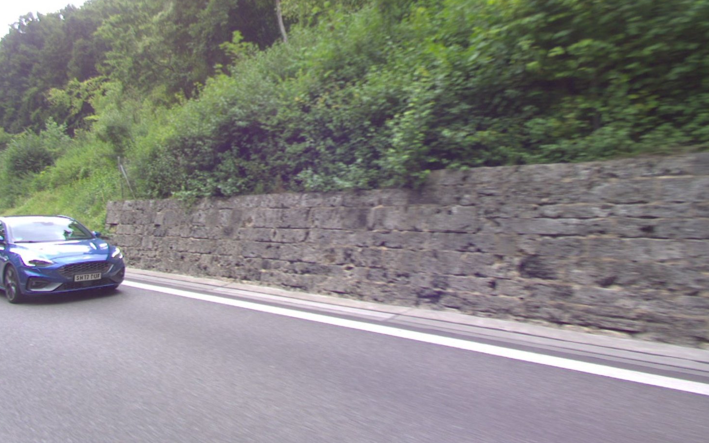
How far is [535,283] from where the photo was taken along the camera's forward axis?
619 cm

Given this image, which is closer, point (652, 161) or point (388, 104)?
point (652, 161)

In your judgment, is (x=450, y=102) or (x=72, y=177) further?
(x=72, y=177)

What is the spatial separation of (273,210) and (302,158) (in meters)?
1.11

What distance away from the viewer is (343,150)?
8598 millimetres

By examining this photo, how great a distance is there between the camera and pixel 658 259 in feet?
18.2

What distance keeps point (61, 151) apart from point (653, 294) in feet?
114

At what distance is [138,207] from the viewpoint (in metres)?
12.4

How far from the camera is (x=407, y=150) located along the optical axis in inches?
327

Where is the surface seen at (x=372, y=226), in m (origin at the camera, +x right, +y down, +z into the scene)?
(0.27, 0.07, 7.79)

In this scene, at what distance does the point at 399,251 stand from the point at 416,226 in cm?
45

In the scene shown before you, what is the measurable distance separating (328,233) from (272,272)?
1.38m

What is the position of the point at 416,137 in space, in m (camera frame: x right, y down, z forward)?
(0.92, -1.25, 7.44)

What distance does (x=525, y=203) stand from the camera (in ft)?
21.5

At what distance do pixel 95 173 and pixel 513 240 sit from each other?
23.3 metres

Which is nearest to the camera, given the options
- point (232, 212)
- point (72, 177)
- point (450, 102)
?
point (450, 102)

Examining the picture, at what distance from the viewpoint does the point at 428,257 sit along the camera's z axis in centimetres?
709

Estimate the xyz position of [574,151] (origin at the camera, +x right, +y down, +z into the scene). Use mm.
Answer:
(2935, -913, 6760)

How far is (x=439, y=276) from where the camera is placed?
6992mm

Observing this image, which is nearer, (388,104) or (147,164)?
(388,104)

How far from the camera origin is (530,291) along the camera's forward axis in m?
6.29

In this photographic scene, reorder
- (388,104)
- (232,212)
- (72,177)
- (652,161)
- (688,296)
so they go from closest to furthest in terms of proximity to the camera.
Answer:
1. (688,296)
2. (652,161)
3. (388,104)
4. (232,212)
5. (72,177)

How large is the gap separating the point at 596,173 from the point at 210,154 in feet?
25.5
